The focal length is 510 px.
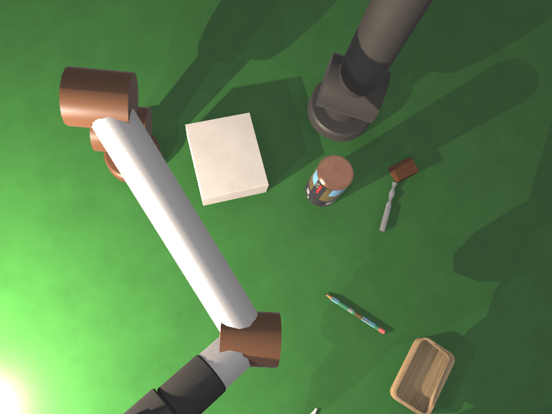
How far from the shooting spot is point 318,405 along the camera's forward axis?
907 mm

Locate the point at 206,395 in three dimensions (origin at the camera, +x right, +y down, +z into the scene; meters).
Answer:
(-0.092, 0.250, 0.676)

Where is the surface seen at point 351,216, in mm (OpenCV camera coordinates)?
(150, 18, 1004)

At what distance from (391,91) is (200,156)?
1.448 feet

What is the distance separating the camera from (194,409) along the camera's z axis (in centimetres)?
66.8

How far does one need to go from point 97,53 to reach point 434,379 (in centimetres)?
91.1

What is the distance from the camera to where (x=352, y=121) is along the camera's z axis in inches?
40.05

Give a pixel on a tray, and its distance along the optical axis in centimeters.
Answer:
[422,376], 94.0 centimeters

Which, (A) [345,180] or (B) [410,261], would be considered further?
(B) [410,261]

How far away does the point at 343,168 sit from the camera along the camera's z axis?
0.90 metres

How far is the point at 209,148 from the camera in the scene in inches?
37.33

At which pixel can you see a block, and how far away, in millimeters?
(403, 170), 1020 millimeters

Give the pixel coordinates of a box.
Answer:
[226,159]

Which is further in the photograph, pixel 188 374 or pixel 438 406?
pixel 438 406

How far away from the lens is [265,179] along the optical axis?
3.106 feet

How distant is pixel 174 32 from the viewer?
41.60 inches

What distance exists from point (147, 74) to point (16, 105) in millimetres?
255

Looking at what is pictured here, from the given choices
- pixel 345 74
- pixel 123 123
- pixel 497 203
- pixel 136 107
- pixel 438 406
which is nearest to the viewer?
pixel 123 123

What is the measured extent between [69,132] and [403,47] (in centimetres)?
72.5

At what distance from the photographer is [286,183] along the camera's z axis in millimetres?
1004
